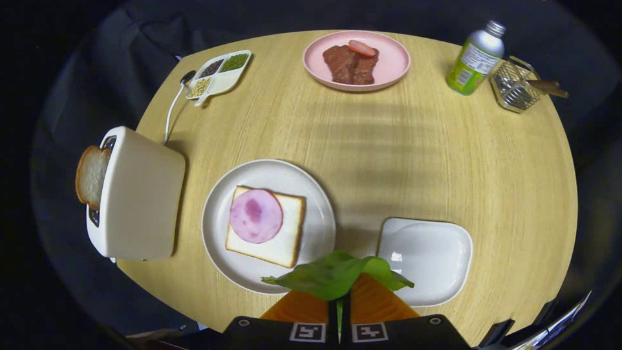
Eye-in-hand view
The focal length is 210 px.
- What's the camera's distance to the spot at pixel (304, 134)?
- Roughly 33.8 cm from the viewpoint.
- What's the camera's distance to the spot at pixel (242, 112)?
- Roughly 38.2 cm from the viewpoint.
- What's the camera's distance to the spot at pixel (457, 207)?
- Roughly 24.9 cm from the viewpoint.
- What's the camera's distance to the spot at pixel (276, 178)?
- Roughly 31.2 cm from the viewpoint.
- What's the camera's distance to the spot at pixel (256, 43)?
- Roughly 46.8 cm from the viewpoint.
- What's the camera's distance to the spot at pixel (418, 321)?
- Roughly 5.7 cm from the viewpoint.
